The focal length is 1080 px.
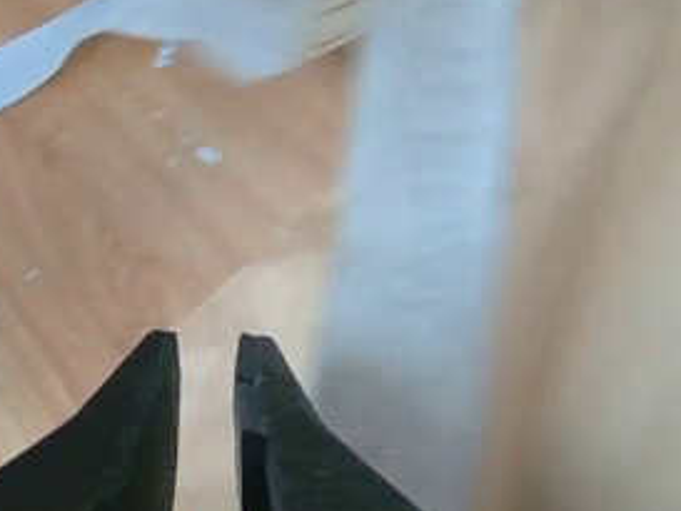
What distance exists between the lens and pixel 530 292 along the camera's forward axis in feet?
0.857

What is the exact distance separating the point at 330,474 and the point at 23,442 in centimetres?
27.0

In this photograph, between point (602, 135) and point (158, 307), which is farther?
point (158, 307)

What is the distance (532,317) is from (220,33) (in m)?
0.135

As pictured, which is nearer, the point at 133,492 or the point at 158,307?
the point at 133,492

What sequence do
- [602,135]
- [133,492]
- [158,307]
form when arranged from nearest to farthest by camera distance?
[133,492]
[602,135]
[158,307]

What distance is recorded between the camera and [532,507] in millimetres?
252

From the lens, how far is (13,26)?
384 mm

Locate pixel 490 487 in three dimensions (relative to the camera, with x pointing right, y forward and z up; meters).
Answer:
(0.034, 0.257, -0.054)

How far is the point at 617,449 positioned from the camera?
9.67 inches

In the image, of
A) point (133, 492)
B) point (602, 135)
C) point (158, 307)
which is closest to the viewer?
point (133, 492)

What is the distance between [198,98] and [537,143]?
0.369 feet

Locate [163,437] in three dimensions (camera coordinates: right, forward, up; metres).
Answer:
(-0.020, 0.119, -0.020)

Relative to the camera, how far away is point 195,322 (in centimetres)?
31.1

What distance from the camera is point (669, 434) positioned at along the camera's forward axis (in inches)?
9.48

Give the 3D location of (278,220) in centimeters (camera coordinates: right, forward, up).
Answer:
(-1.8, 30.3, 1.0)

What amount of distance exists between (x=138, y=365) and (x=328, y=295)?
15.8 centimetres

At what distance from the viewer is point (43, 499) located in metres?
0.086

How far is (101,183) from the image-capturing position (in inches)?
13.54

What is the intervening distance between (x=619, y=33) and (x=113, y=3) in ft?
0.578

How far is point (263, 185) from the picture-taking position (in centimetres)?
30.9

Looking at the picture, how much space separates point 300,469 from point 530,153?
184mm
